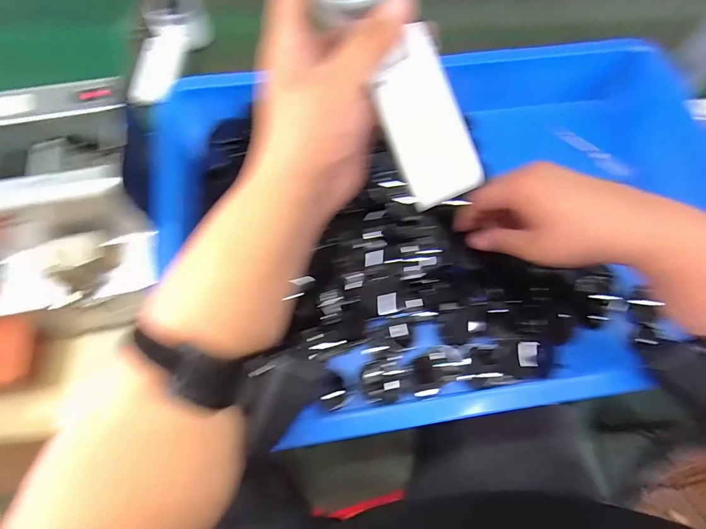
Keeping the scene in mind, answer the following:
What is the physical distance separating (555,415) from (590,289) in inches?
6.15

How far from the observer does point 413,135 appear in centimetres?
23.6

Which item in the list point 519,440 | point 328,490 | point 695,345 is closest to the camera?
point 695,345

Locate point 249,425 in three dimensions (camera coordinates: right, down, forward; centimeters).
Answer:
(-6.6, 10.2, 24.9)

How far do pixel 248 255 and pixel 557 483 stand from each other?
437 mm

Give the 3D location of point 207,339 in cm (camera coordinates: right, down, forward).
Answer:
(-8.2, 4.2, 22.2)

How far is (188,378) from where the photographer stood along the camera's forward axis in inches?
8.78

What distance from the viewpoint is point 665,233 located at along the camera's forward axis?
0.291m

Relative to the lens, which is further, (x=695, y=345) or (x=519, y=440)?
(x=519, y=440)

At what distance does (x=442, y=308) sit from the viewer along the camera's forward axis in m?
0.402

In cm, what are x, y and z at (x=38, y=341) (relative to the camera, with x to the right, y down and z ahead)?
(-29.2, 7.1, 36.6)

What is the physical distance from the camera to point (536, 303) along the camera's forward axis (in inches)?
15.86

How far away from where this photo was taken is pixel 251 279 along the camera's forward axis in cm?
23.3

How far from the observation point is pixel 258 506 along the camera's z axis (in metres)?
0.475

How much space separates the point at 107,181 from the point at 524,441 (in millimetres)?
491

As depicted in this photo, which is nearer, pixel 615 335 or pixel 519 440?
pixel 615 335

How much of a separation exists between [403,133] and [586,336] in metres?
0.288

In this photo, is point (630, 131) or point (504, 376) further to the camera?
point (630, 131)

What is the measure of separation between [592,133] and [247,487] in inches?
25.27

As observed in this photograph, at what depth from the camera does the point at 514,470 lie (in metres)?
0.445

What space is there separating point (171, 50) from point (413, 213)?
1.376 ft

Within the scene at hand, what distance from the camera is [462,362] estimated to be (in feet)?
1.256

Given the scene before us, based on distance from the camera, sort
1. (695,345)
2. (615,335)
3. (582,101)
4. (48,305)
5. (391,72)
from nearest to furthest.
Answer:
(391,72) → (695,345) → (48,305) → (615,335) → (582,101)
